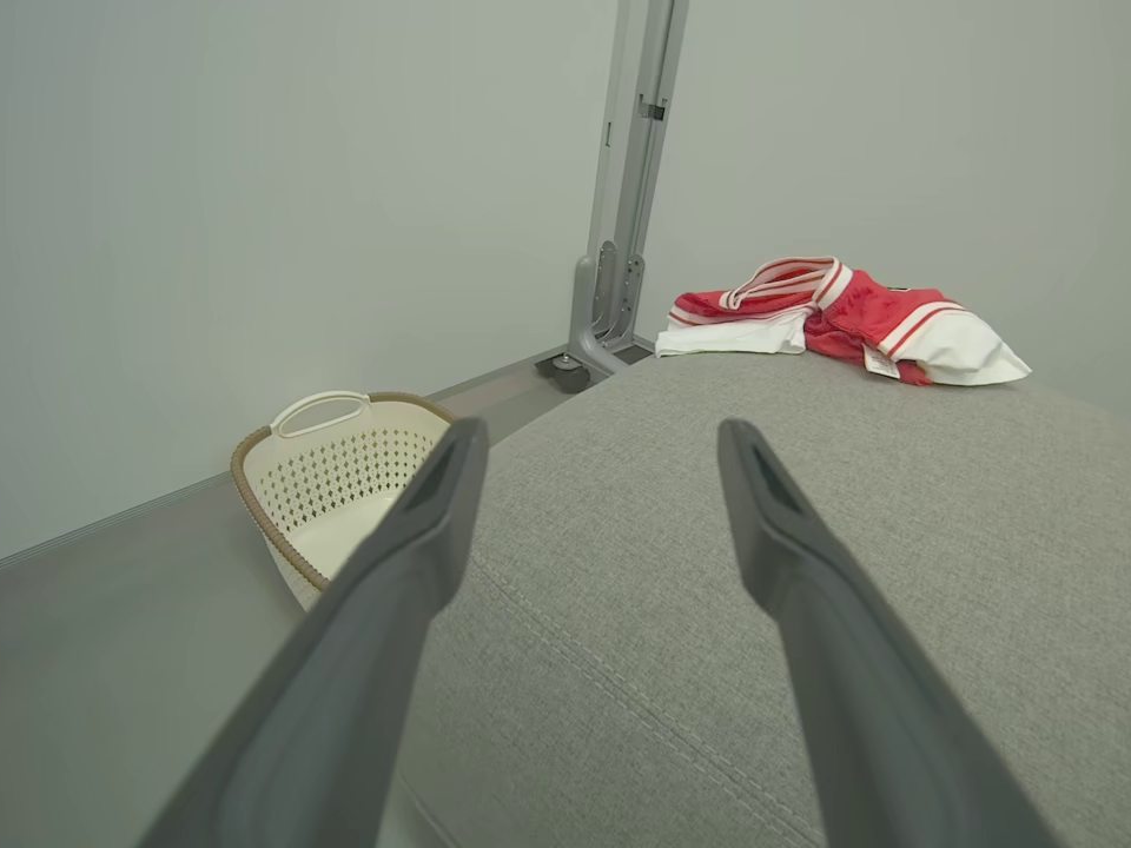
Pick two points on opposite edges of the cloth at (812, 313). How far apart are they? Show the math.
Actual span ≈ 24.9 cm
Edge pixels: (677, 298), (997, 335)
Span in the image = sqrt((997 - 677)^2 + (335 - 298)^2) = 322 px
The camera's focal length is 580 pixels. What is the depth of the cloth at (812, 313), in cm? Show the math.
Distance = focal length * actual span / span in the image = 580 * 24.9 / 322 = 44.9 cm
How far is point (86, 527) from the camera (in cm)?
52.4
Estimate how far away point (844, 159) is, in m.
0.73
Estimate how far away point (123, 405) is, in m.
0.50
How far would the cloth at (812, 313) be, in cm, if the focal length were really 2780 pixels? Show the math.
Distance = focal length * actual span / span in the image = 2780 * 24.9 / 322 = 215.0 cm
